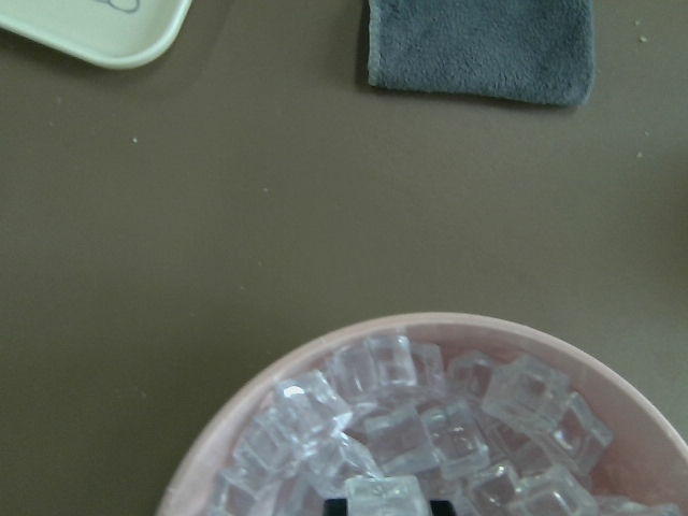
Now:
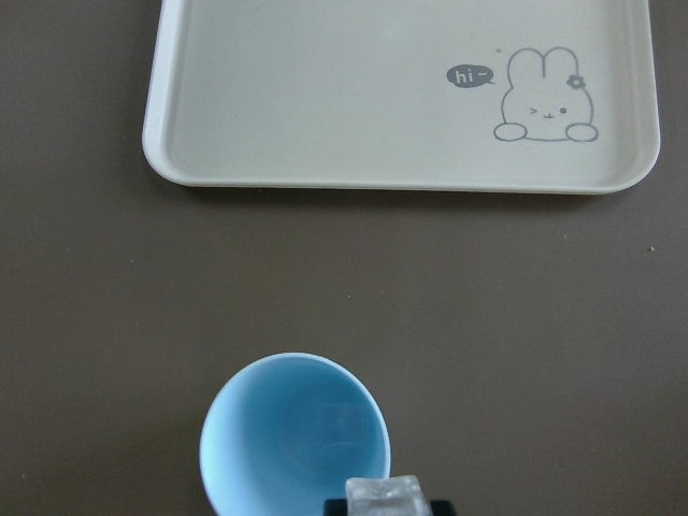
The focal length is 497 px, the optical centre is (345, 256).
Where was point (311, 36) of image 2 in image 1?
out of view
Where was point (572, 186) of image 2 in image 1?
[74, 50]
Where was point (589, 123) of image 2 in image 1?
out of view
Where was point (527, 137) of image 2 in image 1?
out of view
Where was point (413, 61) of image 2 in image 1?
out of view
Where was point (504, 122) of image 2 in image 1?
out of view
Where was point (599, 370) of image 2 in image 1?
[29, 238]
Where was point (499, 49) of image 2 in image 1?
out of view
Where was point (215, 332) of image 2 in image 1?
out of view
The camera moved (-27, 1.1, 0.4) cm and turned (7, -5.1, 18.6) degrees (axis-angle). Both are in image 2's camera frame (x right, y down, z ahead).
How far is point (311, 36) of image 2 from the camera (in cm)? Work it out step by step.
Same point in image 1: out of view, so can't triangulate
Depth by eye ≈ 32.9 cm
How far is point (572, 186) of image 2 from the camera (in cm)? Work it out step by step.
Same point in image 1: (74, 50)
Lens distortion: small
With the camera's turn undone = (74, 50) rotated by (-7, 5.1, -18.6) degrees = (98, 206)
Disparity in x = 98 - 572 = -474 px
Pixels from centre = 98 - 345 = -247 px
Depth = (focal length * move right - pixels from centre * move ahead) / disparity = (497 * (-27) - (-247) * 0.4) / (-474) = (-13419 - (-98.8)) / (-474) = -13320.2 / (-474) = 28.1 cm
